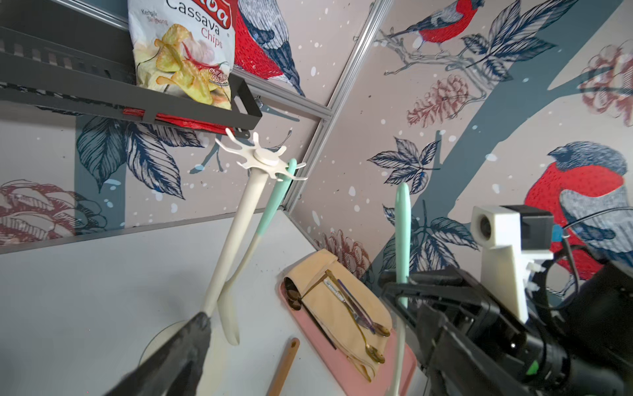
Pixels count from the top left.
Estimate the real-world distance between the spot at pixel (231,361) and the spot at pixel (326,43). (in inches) 31.6 inches
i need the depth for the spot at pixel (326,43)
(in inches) 26.9 inches
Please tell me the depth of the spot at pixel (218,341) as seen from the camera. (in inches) 17.7 inches
